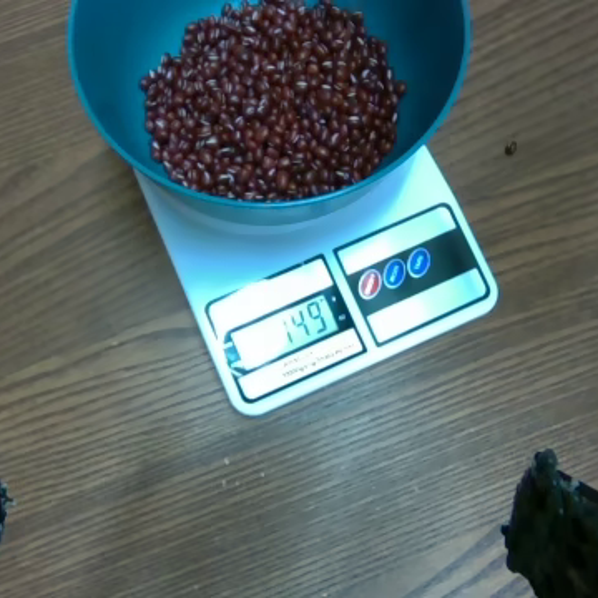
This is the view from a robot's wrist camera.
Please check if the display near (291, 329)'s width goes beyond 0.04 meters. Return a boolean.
false
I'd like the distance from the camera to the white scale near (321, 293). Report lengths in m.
0.281 meters
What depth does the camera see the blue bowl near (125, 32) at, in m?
0.259 meters
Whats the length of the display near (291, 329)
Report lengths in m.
0.051 meters
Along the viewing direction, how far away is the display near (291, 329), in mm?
279 millimeters
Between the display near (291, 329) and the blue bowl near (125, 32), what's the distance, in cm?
16.7 centimeters
